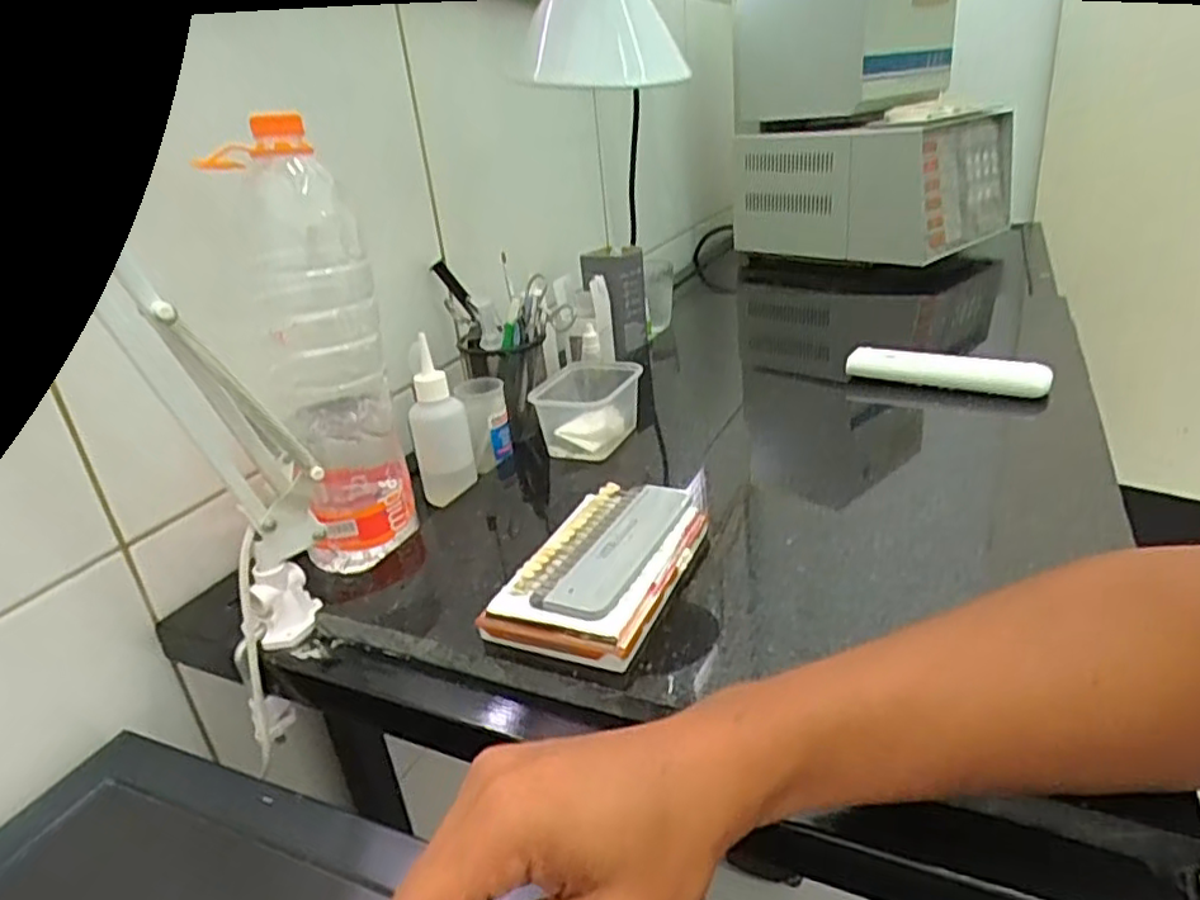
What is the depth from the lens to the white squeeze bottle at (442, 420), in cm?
62.6
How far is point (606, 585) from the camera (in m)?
0.46
